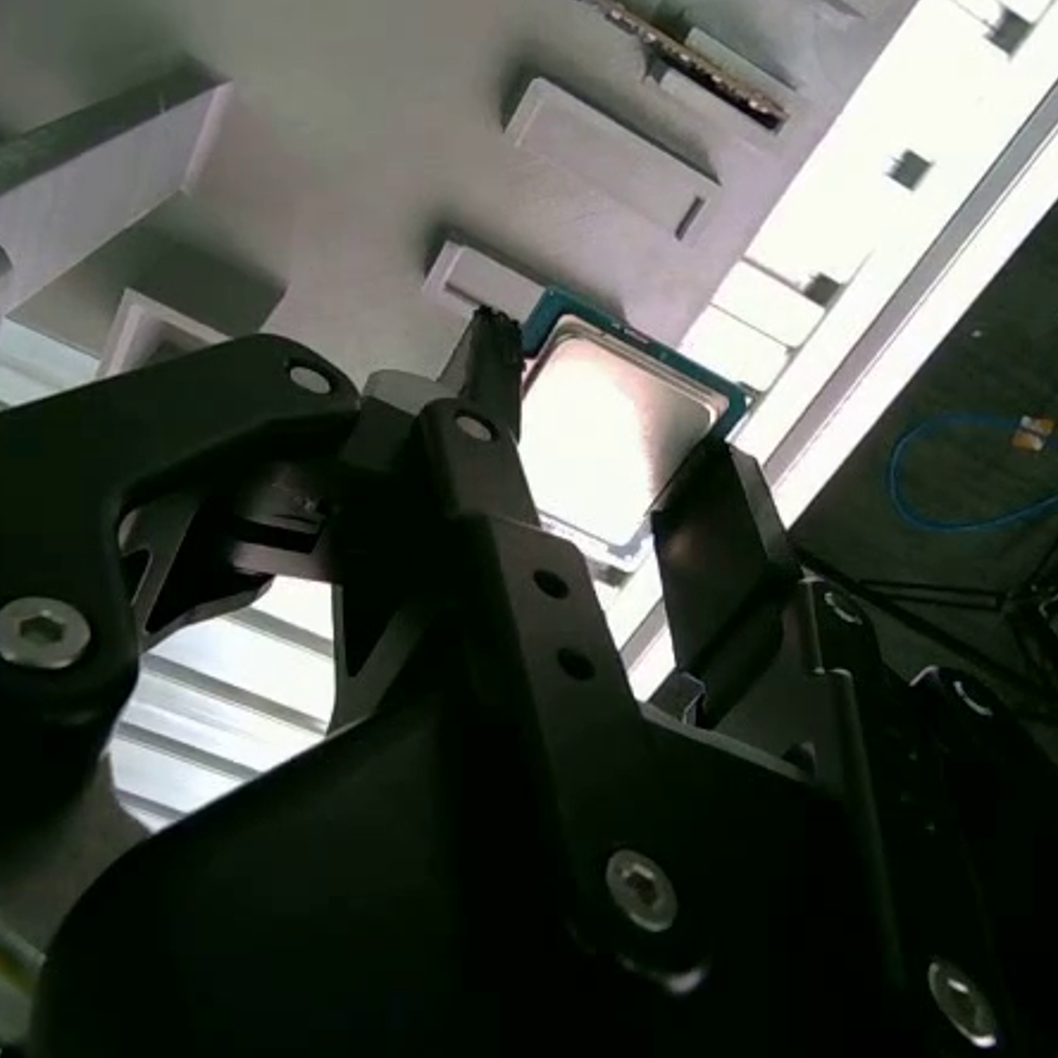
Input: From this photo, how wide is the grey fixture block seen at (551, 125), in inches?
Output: 0.6 inches
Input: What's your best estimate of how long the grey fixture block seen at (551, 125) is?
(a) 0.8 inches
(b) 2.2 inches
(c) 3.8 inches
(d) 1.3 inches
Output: (b)
